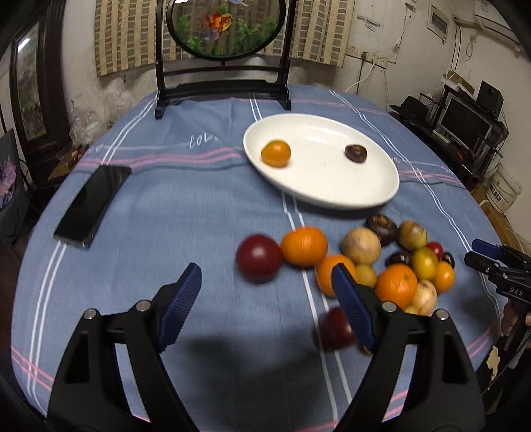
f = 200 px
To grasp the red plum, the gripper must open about 4.0 cm.
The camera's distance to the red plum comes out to 16.3 cm.
